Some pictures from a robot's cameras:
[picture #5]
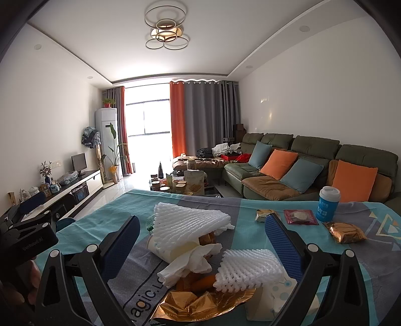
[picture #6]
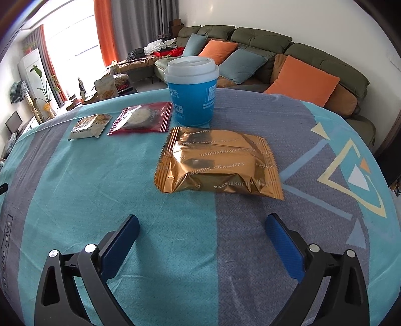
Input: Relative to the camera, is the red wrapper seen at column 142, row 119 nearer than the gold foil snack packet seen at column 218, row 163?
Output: No
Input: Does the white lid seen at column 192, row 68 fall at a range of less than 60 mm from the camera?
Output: No
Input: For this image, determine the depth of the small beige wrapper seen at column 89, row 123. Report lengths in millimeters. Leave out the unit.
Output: 164
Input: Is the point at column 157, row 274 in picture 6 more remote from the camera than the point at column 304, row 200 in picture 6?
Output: No
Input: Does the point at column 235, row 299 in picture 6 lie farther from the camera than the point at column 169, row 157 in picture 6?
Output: No
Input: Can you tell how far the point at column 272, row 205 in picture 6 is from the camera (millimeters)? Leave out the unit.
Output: 112
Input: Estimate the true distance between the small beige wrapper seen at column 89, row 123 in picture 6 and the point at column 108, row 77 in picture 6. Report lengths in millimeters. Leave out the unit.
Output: 905
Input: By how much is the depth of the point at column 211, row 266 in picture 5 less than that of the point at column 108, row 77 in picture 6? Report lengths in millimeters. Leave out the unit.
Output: 531
